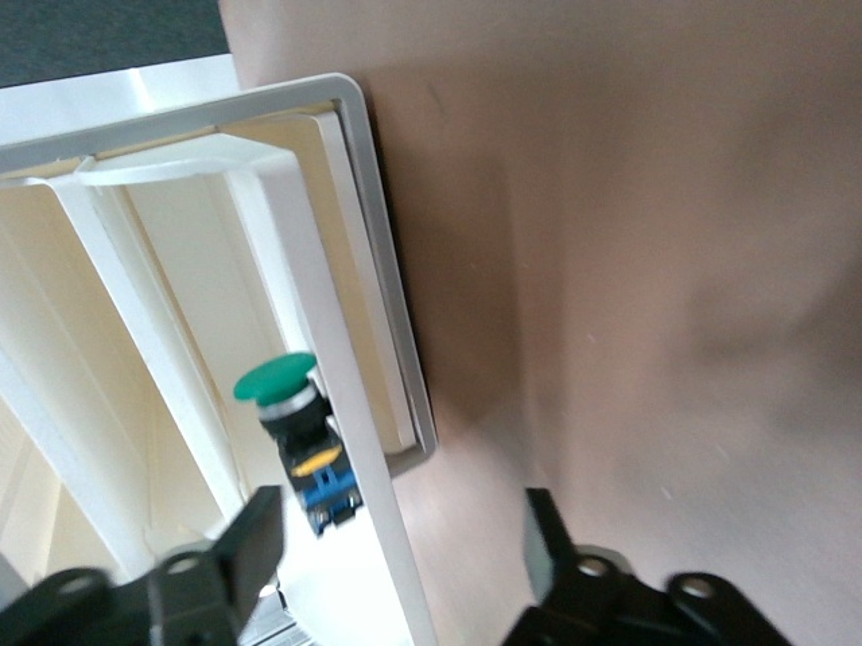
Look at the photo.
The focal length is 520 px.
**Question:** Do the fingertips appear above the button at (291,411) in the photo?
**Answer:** No

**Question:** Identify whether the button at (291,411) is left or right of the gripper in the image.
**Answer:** Left

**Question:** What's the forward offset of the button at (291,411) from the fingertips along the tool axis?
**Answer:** Approximately 7.9cm

